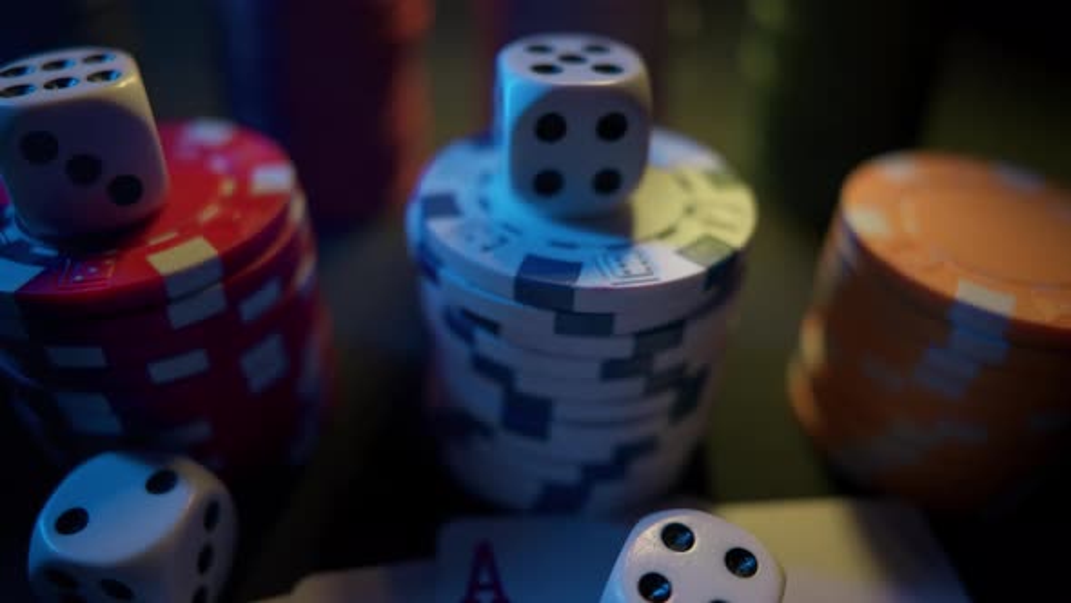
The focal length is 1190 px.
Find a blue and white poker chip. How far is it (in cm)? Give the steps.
Position in the image: (596, 249)
Endpoints: (407, 224), (748, 242)
Span in pixels = √((748 - 407)² + (242 - 224)²) = 341 px
True span ≈ 3.8 cm
Depth = focal length × true span / span in pixels = 1190 × 3.8 / 341 = 13.3 cm
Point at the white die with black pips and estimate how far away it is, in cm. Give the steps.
Position in the image: (572, 122)
Endpoints: (560, 35), (587, 215)
Span in pixels = √((587 - 560)² + (215 - 35)²) = 182 px
True span ≈ 2.0 cm
Depth = focal length × true span / span in pixels = 1190 × 2.0 / 182 = 13.1 cm
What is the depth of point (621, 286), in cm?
12.4
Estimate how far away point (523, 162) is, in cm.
13.1
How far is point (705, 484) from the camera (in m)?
0.153
